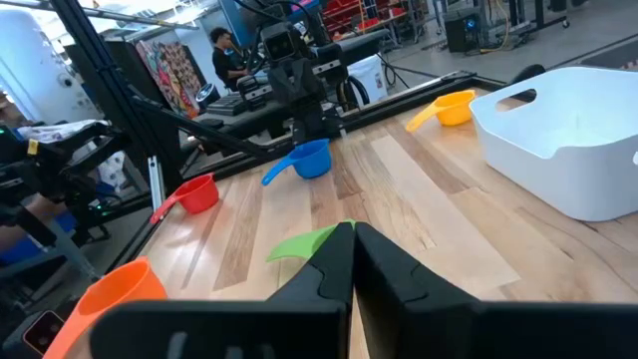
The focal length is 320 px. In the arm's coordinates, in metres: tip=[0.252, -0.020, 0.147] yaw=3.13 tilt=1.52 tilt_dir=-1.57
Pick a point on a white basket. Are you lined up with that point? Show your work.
White basket: pixel (530, 140)
Where the gripper would land if lowered straight down: below the image
Error right in the image ≈ 0.233 m
Error up in the image ≈ 0.329 m
Image right, in the arm's axes = (cos(yaw), sin(yaw)) = (cos(3.13), sin(3.13)) = (-1.000, 0.012)
Image up, in the arm's axes = (-sin(yaw), cos(yaw)) = (-0.012, -1.000)
Move = error right · image right + error up · image up = 0.233 · (-1.000, 0.012) + 0.329 · (-0.012, -1.000) = (-0.237, -0.326) m
Target = tip + move = (0.252, -0.020) + (-0.237, -0.326) = (0.015, -0.346) m
Distance to move = √((-0.237)² + (-0.326)²) = 0.403 m
Lined up (within 0.02 m)? 0.403 ≥ 0.02, so no
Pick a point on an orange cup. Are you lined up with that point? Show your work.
Orange cup: pixel (110, 290)
Where the gripper would land if lowered straight down: below the image
Error right in the image ≈ -0.331 m
Error up in the image ≈ 0.214 m
Image right, in the arm's axes = (cos(yaw), sin(yaw)) = (cos(3.13), sin(3.13)) = (-1.000, 0.012)
Image up, in the arm's axes = (-sin(yaw), cos(yaw)) = (-0.012, -1.000)
Move = error right · image right + error up · image up = -0.331 · (-1.000, 0.012) + 0.214 · (-0.012, -1.000) = (0.328, -0.218) m
Target = tip + move = (0.252, -0.020) + (0.328, -0.218) = (0.580, -0.238) m
Distance to move = √(0.328² + (-0.218)²) = 0.394 m
Lined up (within 0.02 m)? 0.394 ≥ 0.02, so no
